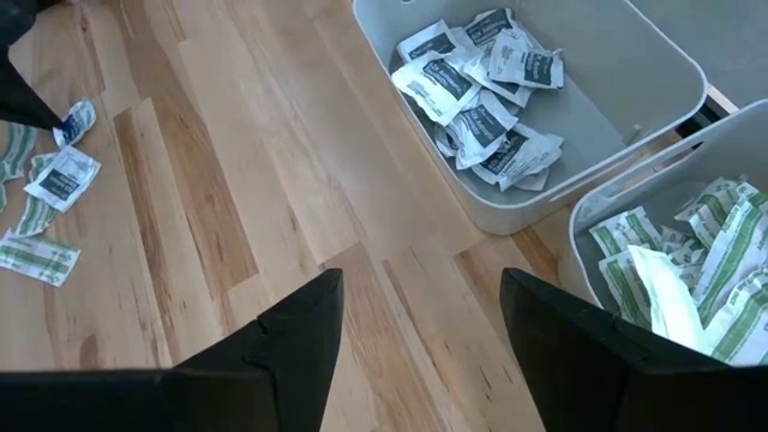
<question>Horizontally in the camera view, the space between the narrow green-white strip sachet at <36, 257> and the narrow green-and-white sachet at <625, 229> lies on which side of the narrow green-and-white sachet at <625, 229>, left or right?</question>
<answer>left</answer>
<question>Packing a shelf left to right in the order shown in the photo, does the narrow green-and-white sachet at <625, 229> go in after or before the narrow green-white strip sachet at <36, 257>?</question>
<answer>after</answer>
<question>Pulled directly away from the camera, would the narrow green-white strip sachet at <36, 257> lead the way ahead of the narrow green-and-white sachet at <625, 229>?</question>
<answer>yes</answer>
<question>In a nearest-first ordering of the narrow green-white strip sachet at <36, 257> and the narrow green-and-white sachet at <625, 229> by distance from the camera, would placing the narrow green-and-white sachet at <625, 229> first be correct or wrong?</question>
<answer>correct</answer>
